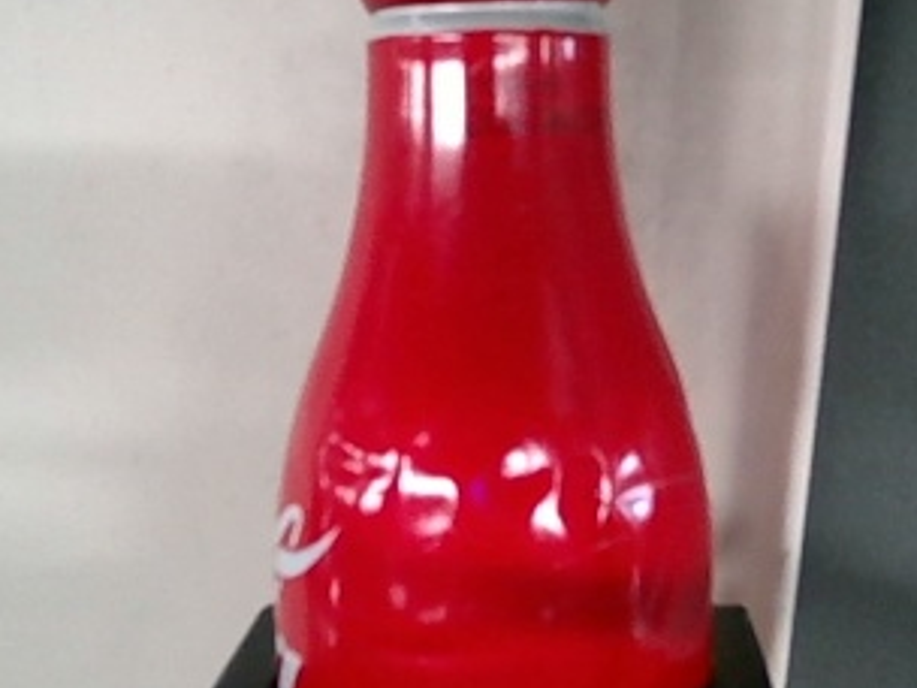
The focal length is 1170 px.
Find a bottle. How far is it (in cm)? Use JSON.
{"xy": [493, 562], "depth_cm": 11.3}
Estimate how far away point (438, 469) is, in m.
0.11
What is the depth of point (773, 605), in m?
0.18
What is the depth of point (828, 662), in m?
0.18
